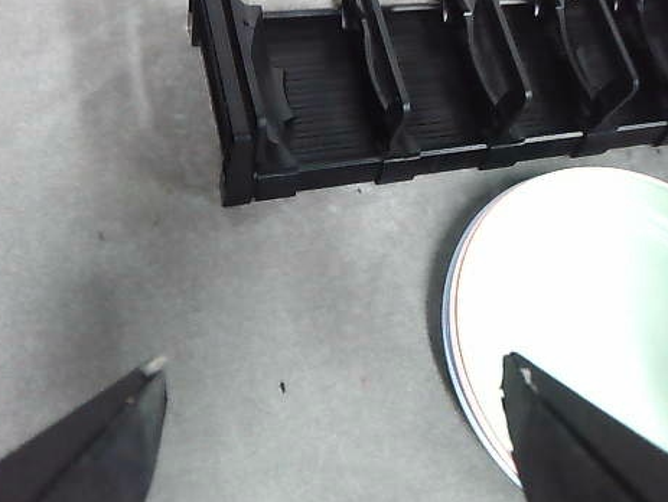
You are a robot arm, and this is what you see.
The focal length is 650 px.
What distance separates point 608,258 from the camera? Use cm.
40.7
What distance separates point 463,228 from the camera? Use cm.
39.4
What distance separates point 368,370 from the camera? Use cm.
35.4
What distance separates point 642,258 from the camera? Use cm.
41.1
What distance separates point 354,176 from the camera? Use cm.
37.9
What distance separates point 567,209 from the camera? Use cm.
40.5
